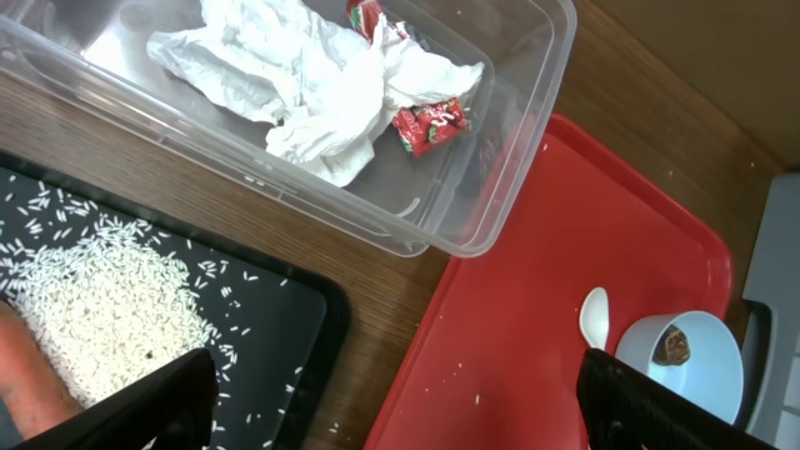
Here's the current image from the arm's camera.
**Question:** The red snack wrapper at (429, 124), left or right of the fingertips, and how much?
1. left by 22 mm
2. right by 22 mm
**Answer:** 2

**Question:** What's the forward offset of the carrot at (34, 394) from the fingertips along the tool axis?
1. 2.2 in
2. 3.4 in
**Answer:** 2

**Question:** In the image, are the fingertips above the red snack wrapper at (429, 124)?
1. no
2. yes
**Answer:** 1

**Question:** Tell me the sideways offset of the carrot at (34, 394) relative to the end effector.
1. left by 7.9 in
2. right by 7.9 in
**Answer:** 1

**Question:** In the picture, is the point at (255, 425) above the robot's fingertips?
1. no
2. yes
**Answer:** 1

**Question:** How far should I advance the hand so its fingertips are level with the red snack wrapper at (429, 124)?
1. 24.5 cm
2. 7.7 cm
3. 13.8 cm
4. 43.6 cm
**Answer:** 1

